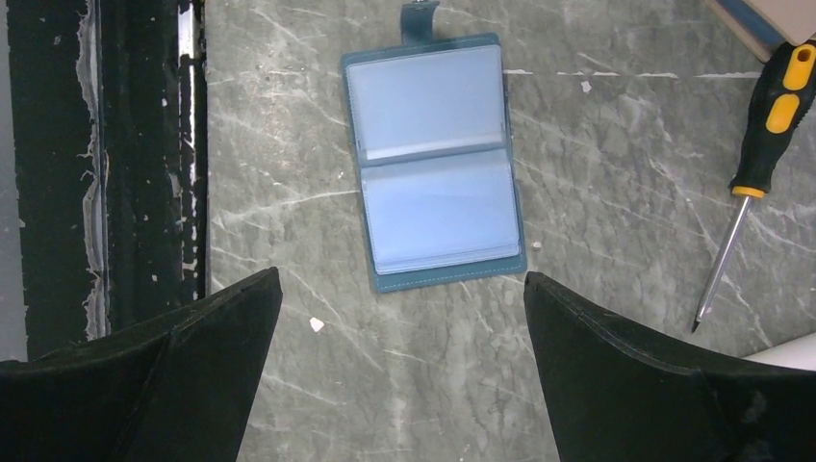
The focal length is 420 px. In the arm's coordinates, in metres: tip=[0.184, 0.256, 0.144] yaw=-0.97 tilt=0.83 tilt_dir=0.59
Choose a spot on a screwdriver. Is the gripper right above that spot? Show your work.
Screwdriver: at (786, 84)
Spot straight below the gripper: (405, 250)
Gap right in the picture ≈ 0.235 m
Gap up in the picture ≈ 0.103 m
Picture right, in the arm's axes = (cos(yaw), sin(yaw)) = (cos(-0.97), sin(-0.97)) = (0.565, -0.825)
Picture up, in the arm's axes = (-sin(yaw), cos(yaw)) = (0.825, 0.565)
Move = gap right * picture right + gap up * picture up = 0.235 * (0.565, -0.825) + 0.103 * (0.825, 0.565) = (0.218, -0.136) m
New position = tip + move = (0.184, 0.256) + (0.218, -0.136) = (0.402, 0.120) m
Distance to move = sqrt(0.218^2 + (-0.136)^2) = 0.257 m
Lined up (within 0.02 m)? 0.257 >= 0.02, so no
